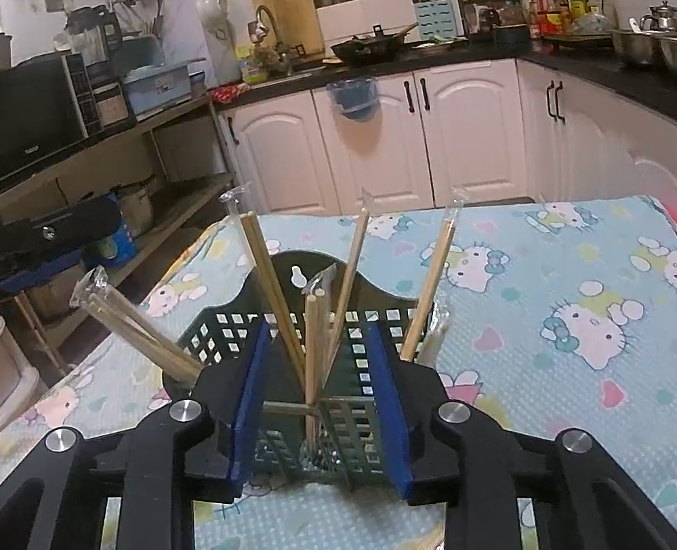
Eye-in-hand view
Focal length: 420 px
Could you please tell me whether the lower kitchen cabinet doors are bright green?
No, they are a pale whitish colour.
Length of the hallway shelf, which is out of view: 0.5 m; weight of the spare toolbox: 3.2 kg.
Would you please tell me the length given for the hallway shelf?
0.5 m
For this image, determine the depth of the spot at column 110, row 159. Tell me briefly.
Somewhere near 57.6 inches.
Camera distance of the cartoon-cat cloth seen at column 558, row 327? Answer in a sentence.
It's about 14.3 inches away.
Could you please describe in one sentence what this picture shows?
A robot gripper with blue-lined fingers is in front of a dark green slotted holder containing wooden sticks, some in clear plastic, on a light blue cartoon-cat tablecloth in a kitchen.
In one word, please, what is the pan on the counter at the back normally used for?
Cooking
